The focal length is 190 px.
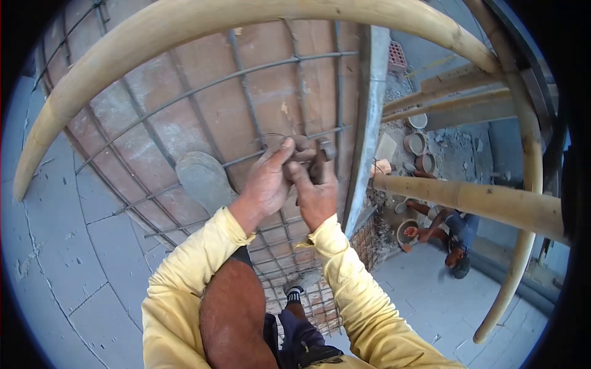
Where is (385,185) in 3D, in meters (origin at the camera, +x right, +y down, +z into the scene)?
(0.359, -0.028, 0.631)

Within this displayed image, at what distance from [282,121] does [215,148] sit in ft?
0.517

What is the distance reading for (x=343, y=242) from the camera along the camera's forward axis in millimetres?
301

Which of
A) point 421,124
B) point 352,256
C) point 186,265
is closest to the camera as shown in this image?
point 186,265

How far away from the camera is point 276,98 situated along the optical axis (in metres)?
0.347

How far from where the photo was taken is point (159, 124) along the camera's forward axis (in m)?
0.310

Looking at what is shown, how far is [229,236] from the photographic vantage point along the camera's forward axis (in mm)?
273

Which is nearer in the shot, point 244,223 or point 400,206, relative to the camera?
point 244,223

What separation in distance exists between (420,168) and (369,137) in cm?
192.3

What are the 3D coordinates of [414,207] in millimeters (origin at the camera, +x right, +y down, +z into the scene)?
(1531, 174, 1906)

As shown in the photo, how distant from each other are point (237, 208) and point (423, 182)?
0.458 metres

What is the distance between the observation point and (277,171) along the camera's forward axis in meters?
0.280

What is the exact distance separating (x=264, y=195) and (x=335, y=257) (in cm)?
15.4

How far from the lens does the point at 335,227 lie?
298 mm

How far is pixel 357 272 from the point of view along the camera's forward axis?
11.25 inches

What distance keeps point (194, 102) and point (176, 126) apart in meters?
0.071

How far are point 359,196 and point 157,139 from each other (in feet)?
1.948

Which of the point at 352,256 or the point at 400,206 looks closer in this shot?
the point at 352,256

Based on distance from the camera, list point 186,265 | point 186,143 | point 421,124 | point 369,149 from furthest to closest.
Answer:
point 421,124 → point 369,149 → point 186,143 → point 186,265

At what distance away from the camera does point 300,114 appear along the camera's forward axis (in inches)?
15.29

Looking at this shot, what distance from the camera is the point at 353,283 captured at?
0.282 m

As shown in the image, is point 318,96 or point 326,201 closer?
point 326,201

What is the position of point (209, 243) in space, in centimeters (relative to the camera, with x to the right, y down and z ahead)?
(-11.9, 7.8, 26.6)
